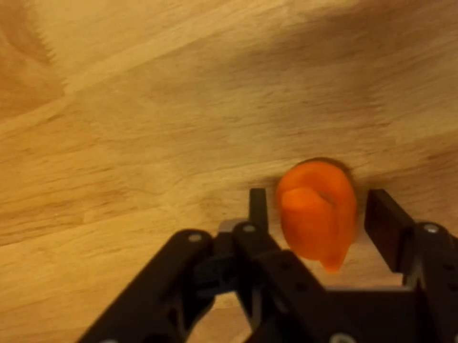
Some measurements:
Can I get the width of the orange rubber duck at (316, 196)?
About 3.6 centimetres

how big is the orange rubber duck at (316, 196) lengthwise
About 5.6 centimetres

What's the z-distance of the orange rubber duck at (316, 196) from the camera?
About 15.8 centimetres

